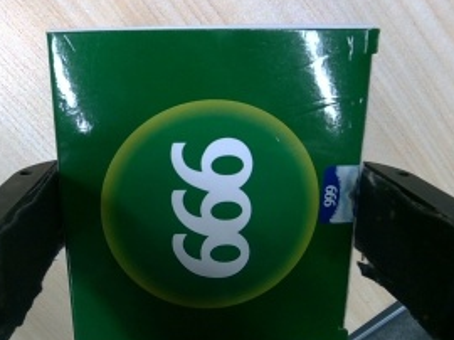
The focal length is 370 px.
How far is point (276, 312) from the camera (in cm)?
8.4
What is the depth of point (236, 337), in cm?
8.5
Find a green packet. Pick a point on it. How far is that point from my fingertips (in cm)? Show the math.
Where the fingertips would meet: pixel (203, 177), depth ~ 11.2 cm
Green packet: pixel (211, 116), depth ~ 7.5 cm
Forward = object depth - fingertip depth = 7.5 - 11.2 = -3.7 cm
Right of the fingertips ~ -0.1 cm
Down from the fingertips ~ -1.5 cm
Straight-line distance = sqrt(forward**2 + right**2 + down**2) = sqrt((-3.7)**2 + (-0.1)**2 + (-1.5)**2) = 4.0 cm
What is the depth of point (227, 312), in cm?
8.3
